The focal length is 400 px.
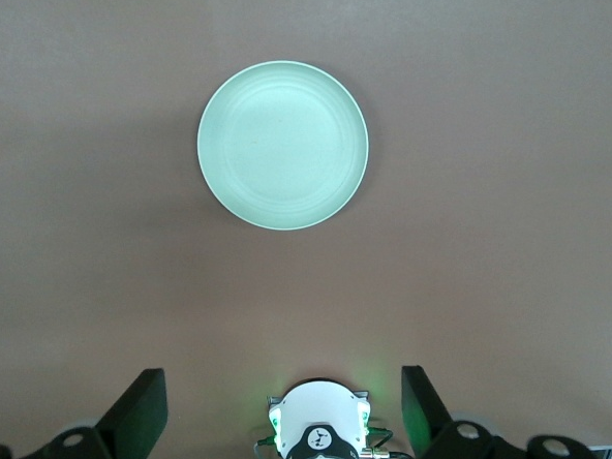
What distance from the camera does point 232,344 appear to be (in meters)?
0.685

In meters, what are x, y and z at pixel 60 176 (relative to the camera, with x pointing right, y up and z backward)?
(-0.345, 0.075, -0.561)

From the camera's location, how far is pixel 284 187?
567 mm

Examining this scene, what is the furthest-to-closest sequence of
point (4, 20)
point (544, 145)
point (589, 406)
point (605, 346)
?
point (589, 406), point (605, 346), point (544, 145), point (4, 20)

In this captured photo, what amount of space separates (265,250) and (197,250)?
10.2 cm

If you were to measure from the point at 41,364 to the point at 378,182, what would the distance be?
25.68 inches

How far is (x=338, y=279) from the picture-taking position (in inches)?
24.99

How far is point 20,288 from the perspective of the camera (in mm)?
635

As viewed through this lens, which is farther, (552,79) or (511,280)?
(511,280)

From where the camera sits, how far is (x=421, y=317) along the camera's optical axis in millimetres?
667

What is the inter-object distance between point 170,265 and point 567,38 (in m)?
0.628

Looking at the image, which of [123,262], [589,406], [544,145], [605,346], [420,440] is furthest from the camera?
[589,406]

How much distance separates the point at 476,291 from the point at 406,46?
393 mm

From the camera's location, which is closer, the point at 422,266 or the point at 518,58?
the point at 518,58

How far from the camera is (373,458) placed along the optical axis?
715 mm

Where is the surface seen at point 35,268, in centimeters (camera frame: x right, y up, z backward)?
(-41.9, -6.0, -61.9)

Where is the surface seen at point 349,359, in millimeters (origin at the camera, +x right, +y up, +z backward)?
(77, -228, -702)

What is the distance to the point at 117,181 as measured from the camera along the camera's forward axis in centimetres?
56.5

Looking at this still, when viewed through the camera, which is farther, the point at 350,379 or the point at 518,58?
the point at 350,379

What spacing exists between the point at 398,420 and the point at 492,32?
2.215 ft

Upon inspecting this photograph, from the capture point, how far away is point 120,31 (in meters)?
0.488

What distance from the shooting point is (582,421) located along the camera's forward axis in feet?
2.543

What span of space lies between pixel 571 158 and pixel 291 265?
17.09 inches
